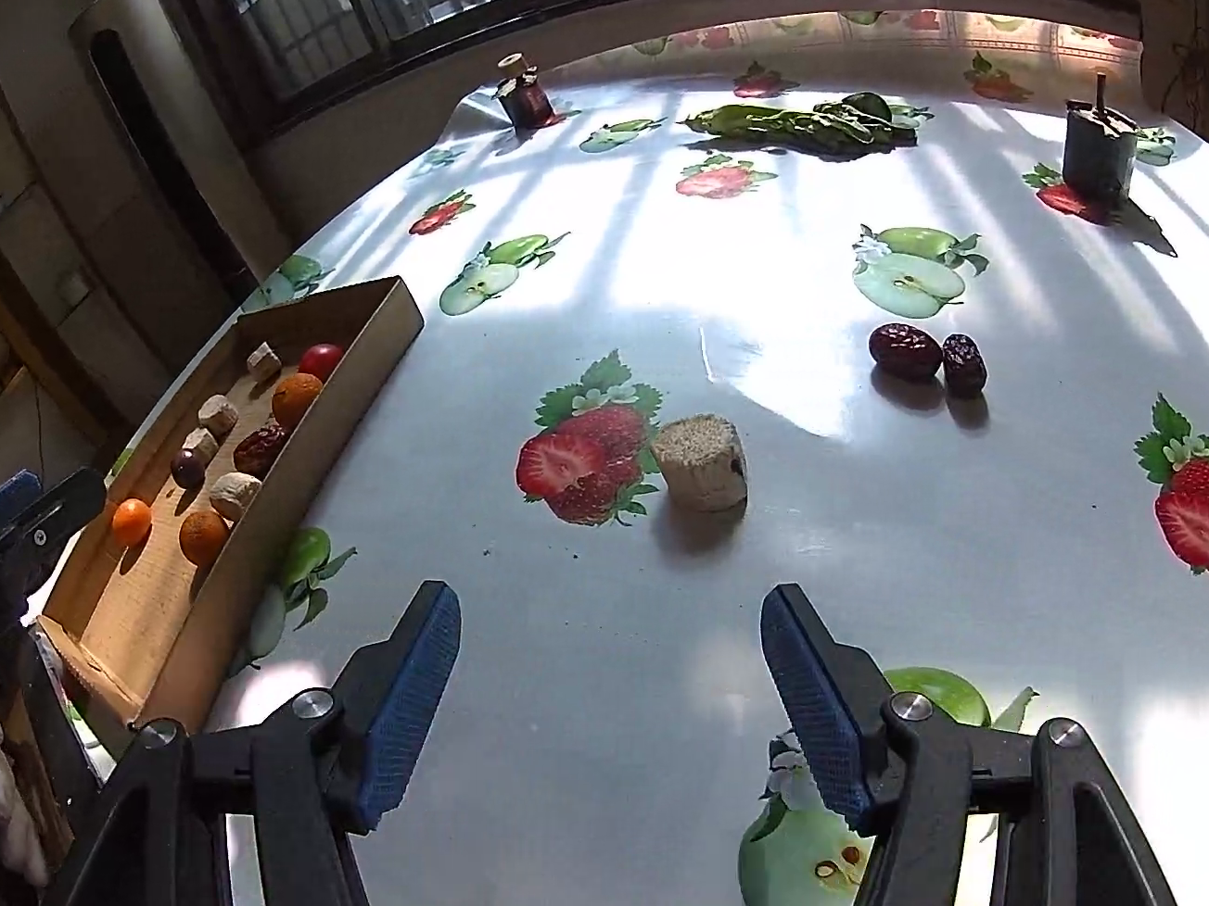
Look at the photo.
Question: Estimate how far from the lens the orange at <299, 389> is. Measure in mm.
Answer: It's about 293 mm away.

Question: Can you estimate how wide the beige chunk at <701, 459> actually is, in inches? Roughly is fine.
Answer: Somewhere near 1 in.

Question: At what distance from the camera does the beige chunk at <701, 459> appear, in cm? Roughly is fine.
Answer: Estimated at 19 cm.

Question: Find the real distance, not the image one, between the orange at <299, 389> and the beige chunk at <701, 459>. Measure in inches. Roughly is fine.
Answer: Close to 9 in.

